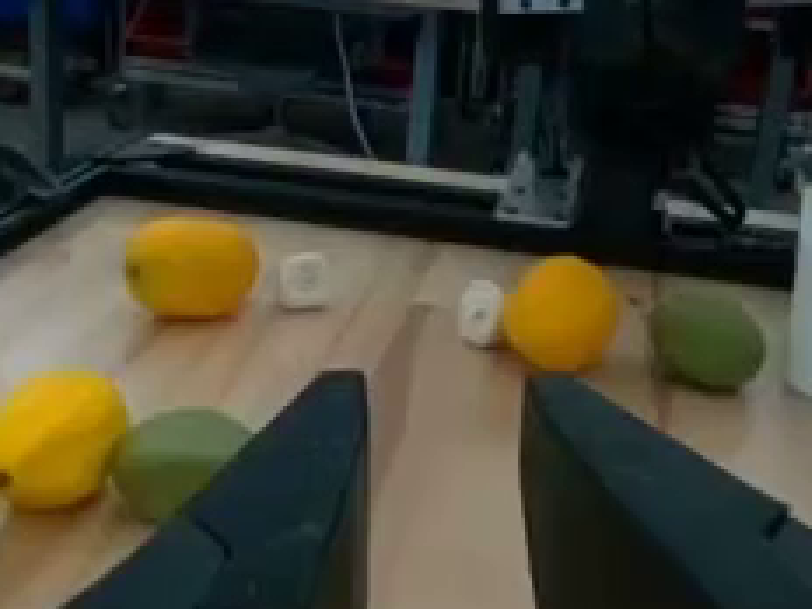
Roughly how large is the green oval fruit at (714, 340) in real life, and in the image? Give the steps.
True size ≈ 5.8 cm
Edges: (647, 327), (764, 350)
Size in pixels = √((764 - 647)² + (350 - 327)²) = 119 px
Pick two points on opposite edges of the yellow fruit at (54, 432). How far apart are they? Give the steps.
True size ≈ 5.0 cm
Edges: (54, 372), (54, 505)
Size in pixels = 505 - 372 = 133 px
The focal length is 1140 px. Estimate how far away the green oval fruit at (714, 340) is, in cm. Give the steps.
Depth = focal length · true size / size in pixels = 1140 · 5.8 / 119 = 55.6 cm
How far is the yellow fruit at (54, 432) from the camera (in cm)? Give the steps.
Depth = focal length · true size / size in pixels = 1140 · 5.0 / 133 = 42.9 cm
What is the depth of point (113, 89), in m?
3.920
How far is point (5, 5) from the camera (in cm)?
415.6
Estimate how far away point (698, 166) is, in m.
0.751
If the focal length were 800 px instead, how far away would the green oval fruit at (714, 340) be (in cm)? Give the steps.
Depth = focal length · true size / size in pixels = 800 · 5.8 / 119 = 39.0 cm
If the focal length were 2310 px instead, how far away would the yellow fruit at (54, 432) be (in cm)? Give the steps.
Depth = focal length · true size / size in pixels = 2310 · 5.0 / 133 = 86.8 cm
